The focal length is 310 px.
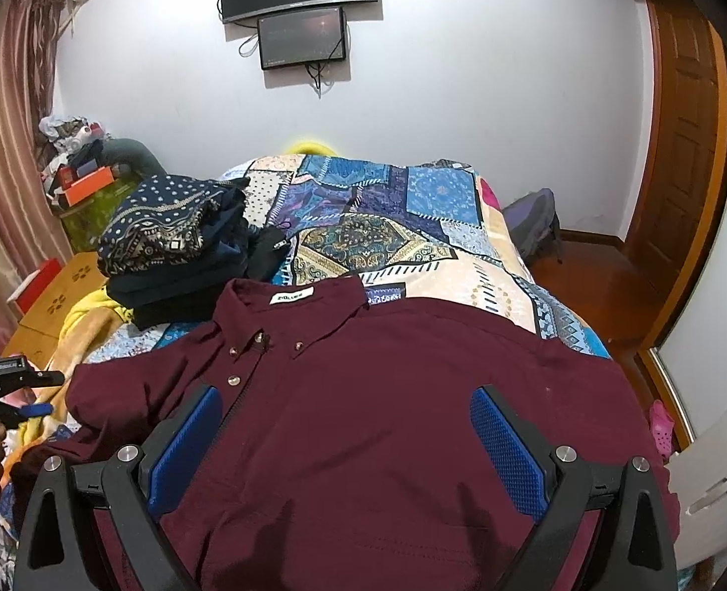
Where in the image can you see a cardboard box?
(55, 303)

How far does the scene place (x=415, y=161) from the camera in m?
1.457

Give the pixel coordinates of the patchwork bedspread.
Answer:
(378,223)

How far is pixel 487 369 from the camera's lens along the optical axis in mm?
244

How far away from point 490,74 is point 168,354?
166.6 cm

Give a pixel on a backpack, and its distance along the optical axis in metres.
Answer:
[533,228], 1.305 metres

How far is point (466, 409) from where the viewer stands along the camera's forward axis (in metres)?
0.194

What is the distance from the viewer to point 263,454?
19.1cm

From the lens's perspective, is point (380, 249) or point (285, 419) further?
point (380, 249)

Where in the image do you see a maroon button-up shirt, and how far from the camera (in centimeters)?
(378, 373), 24.4 centimeters

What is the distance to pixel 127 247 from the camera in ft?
1.080

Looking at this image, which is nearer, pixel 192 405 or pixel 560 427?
pixel 192 405

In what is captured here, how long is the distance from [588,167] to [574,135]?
23.0cm

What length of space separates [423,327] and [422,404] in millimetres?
104

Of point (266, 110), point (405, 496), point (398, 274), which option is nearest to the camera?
point (405, 496)

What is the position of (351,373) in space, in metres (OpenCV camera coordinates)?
(-0.010, 0.064, 0.249)

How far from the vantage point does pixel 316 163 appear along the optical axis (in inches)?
31.96

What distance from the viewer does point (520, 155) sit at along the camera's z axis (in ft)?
4.558

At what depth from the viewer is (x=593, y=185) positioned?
1435 mm

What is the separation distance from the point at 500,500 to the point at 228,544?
158 millimetres

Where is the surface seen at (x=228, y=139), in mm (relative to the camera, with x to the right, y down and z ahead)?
(-692, -825, 1352)
